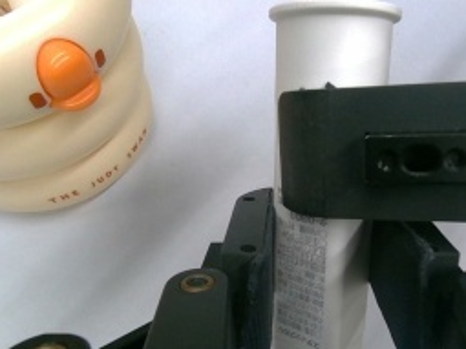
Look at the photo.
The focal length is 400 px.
Prompt: Copying the photo's arrangement of the orange beak-like knob and the white tube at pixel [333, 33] onto a shelf, which side would the white tube occupy, right or left?
Response: right

Prompt: If a zoomed-in crop is centered on the white tube and I want it on the orange beak-like knob instead, which way do I slide the crop, right or left?
Response: left

